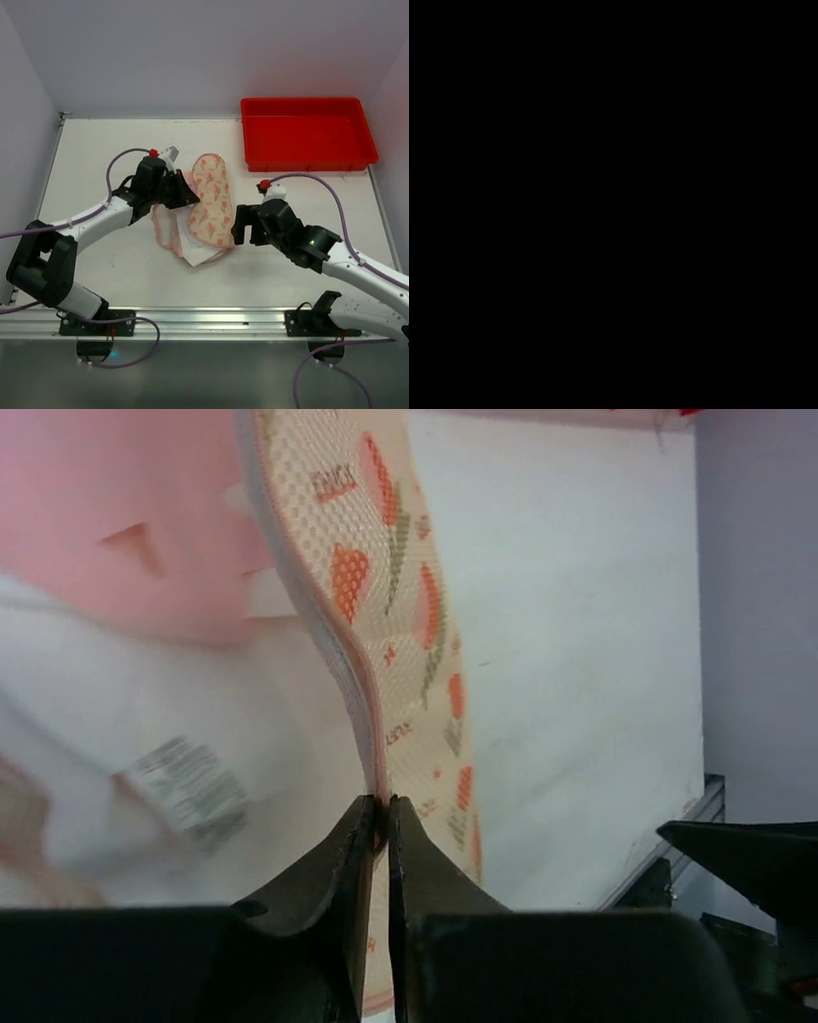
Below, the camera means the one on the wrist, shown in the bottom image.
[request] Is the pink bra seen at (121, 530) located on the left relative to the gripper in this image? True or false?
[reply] True
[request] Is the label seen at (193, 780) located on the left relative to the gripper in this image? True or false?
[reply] True
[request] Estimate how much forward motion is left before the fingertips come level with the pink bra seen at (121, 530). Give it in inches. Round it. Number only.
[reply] 4
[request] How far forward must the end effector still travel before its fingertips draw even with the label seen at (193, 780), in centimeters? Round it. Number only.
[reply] 4
